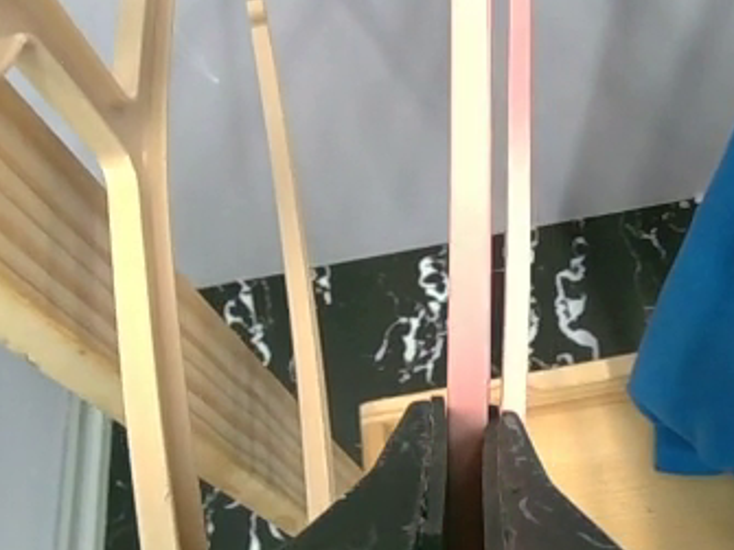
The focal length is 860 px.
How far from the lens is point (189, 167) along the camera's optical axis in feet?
2.00

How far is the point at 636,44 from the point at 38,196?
429 millimetres

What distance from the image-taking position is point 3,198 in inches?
7.03

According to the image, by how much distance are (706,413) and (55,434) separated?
52.0cm

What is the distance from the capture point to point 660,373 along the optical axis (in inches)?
18.85

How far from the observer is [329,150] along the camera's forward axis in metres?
0.60

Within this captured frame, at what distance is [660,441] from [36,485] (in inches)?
18.83

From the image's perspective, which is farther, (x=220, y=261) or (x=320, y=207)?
(x=220, y=261)

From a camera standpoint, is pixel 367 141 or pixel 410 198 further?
pixel 410 198

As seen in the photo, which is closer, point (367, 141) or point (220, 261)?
point (367, 141)

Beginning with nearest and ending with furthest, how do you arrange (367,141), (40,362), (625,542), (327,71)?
1. (625,542)
2. (40,362)
3. (327,71)
4. (367,141)

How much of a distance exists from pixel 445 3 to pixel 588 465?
1.061 ft

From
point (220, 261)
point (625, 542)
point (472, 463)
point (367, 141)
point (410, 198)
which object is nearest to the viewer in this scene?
point (625, 542)

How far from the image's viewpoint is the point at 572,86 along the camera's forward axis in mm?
555

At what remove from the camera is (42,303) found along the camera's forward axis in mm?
190

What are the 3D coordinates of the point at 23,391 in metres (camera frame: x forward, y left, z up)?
(0.707, 0.267, -0.092)

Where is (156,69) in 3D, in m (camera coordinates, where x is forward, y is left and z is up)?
(0.196, 0.045, 0.045)

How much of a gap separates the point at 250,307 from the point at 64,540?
22.6 centimetres

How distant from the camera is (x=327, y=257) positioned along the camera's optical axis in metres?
0.72

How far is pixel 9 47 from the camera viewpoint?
5.92 inches

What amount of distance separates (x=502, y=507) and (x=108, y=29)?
0.46 metres

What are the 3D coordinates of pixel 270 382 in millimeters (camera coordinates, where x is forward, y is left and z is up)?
(324, 35, -40)

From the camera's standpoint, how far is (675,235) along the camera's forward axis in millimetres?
663
